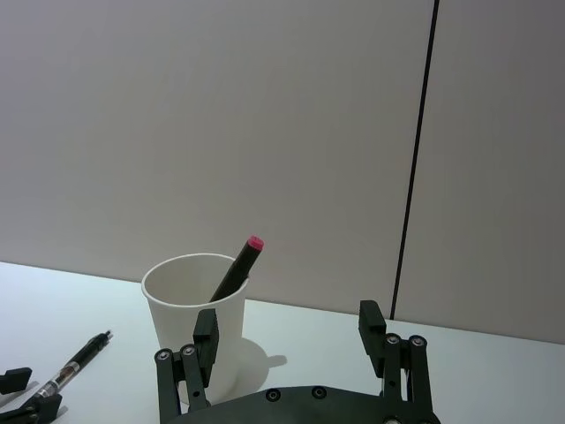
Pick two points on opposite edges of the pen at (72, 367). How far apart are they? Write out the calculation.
Real size ≈ 9.3 cm
Edges: (41, 398), (110, 331)
Apparent size = √((110 - 41)² + (398 - 331)²) = 96 px
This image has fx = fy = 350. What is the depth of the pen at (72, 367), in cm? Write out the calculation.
Depth = focal length · real size / apparent size = 350 · 9.3 / 96 = 33.9 cm
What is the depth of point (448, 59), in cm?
32.4
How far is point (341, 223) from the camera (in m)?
0.41
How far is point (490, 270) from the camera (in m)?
0.39
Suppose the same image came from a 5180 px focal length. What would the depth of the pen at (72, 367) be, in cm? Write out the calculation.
Depth = focal length · real size / apparent size = 5180 · 9.3 / 96 = 501.8 cm
